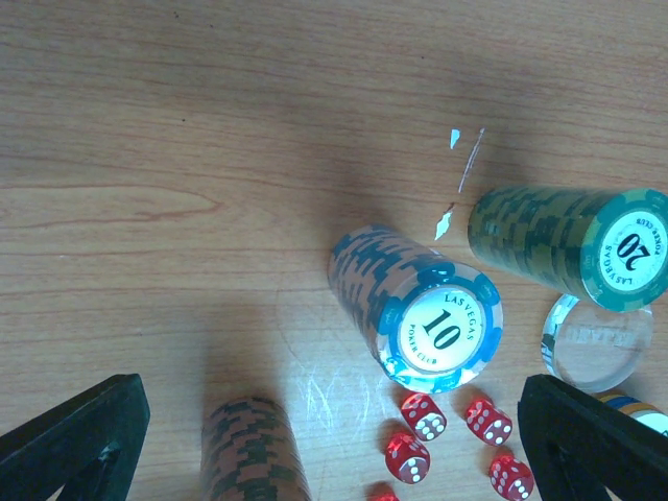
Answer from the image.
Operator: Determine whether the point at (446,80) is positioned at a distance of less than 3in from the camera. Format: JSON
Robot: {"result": false}
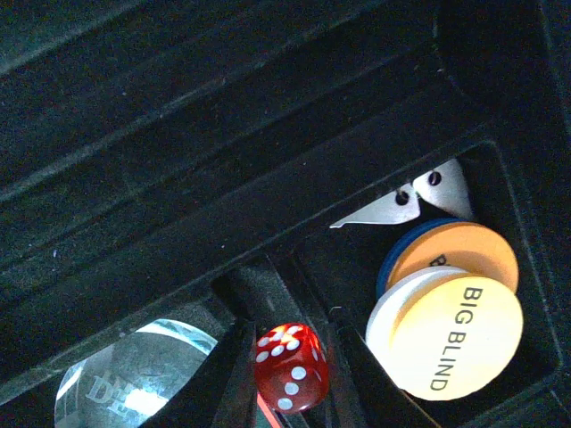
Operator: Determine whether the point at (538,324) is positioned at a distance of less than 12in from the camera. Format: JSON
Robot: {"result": true}
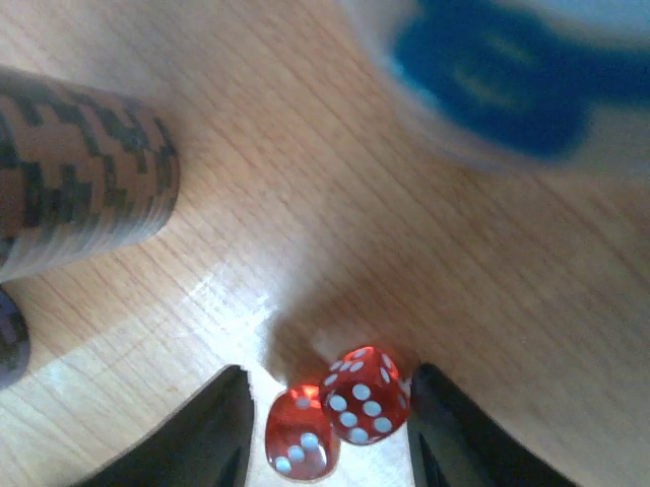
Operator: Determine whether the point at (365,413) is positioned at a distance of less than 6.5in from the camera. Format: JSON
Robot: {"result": true}
